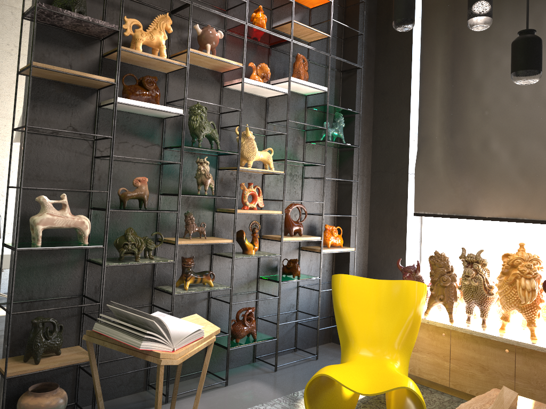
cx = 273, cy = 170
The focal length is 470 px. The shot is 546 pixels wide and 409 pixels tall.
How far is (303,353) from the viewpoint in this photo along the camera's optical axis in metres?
4.32

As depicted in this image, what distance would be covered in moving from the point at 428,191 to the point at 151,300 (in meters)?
2.63

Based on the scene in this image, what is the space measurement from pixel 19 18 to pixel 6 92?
18.5 inches

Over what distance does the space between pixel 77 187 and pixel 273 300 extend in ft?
6.56

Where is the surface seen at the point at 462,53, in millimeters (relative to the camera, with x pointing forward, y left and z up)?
(4228, -1699, 1049)

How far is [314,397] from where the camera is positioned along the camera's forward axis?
2.79m

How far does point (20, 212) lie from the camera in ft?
9.18

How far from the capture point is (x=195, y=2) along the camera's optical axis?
3328 mm

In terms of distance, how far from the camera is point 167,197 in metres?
3.46

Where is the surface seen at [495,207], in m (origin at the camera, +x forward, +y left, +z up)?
(3.92, -1.85, -0.31)

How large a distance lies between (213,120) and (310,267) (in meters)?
1.73

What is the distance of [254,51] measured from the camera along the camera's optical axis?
4050 millimetres

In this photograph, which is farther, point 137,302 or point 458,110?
point 458,110

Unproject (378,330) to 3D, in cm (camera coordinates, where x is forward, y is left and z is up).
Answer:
(313, -70, -107)

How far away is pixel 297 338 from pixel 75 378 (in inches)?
79.4

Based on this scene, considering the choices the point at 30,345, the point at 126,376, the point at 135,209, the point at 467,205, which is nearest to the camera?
the point at 30,345

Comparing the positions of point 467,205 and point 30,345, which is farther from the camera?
point 467,205

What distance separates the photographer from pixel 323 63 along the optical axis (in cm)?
466

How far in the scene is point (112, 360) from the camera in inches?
124

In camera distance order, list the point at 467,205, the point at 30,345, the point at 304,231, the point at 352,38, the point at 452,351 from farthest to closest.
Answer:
the point at 352,38, the point at 304,231, the point at 467,205, the point at 452,351, the point at 30,345

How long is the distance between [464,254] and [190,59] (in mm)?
2469

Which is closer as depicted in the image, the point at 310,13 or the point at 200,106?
the point at 200,106

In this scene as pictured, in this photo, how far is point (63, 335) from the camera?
2951 millimetres
